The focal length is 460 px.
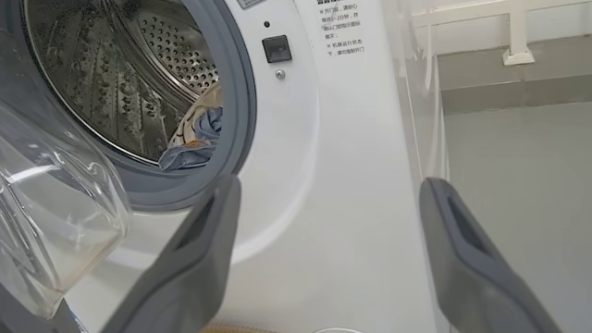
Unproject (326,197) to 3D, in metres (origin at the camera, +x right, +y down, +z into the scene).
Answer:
(0.029, 0.028, 0.415)

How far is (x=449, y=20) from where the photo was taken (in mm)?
1026

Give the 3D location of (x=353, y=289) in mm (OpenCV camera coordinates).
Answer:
(60, 123, 469)

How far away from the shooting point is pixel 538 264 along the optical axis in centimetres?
66.5

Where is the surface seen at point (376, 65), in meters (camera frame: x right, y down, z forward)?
(0.062, -0.076, 0.330)

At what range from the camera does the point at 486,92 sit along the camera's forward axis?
101.3 centimetres

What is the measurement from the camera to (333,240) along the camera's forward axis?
1.444 ft

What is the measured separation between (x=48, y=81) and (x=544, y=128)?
92.6 cm

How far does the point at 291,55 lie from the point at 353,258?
20.6cm

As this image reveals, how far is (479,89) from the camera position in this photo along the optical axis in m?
1.010

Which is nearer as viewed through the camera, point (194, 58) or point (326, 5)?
point (326, 5)

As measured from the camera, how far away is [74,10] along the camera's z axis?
636mm

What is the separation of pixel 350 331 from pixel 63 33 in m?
0.540

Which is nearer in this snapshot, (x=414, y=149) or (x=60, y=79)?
(x=414, y=149)

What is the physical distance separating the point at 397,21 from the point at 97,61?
529mm

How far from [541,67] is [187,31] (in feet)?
2.638

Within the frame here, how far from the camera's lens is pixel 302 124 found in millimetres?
398

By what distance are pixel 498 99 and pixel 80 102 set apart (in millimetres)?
863

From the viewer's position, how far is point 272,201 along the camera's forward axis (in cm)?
45.9

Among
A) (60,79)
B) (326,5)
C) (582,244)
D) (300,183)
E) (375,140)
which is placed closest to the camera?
(326,5)

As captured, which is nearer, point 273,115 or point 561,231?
point 273,115

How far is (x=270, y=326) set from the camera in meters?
0.540

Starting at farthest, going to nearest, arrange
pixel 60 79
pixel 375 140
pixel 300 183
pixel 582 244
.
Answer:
pixel 582 244, pixel 60 79, pixel 300 183, pixel 375 140
